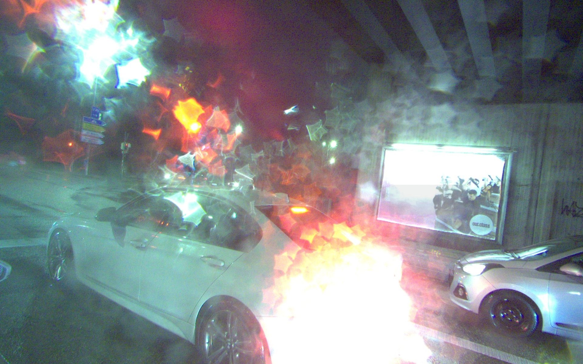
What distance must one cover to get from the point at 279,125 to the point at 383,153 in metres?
19.2

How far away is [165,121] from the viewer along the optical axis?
40.3 m

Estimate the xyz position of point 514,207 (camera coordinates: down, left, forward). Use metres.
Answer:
(0.51, -6.65, 8.97)

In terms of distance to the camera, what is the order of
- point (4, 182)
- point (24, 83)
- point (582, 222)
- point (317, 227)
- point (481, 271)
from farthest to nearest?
point (24, 83) > point (4, 182) > point (582, 222) > point (481, 271) > point (317, 227)

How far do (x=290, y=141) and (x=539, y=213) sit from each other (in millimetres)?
23257

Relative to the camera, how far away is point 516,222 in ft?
29.4

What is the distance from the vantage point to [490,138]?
9.36 meters

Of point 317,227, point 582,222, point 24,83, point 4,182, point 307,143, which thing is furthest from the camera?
point 24,83

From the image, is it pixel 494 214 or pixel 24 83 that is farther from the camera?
pixel 24 83

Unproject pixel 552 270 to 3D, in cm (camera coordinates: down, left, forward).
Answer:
(97, -327, 378)

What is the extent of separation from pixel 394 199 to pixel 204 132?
26.4 ft

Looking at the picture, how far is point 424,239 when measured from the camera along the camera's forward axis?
10142 mm

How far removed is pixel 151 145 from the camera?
1626 inches

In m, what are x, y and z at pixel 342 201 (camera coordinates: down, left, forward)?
(0.51, -2.29, 13.82)

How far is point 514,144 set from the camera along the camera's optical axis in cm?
905

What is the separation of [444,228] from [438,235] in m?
0.32

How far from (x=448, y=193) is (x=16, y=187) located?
1684cm

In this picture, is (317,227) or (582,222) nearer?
(317,227)

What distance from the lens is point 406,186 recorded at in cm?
1041

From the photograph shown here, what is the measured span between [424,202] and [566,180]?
3.74 m

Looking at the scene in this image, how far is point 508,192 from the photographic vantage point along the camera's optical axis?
8.98m

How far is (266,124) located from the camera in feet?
94.0

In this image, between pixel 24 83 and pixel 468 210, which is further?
pixel 24 83
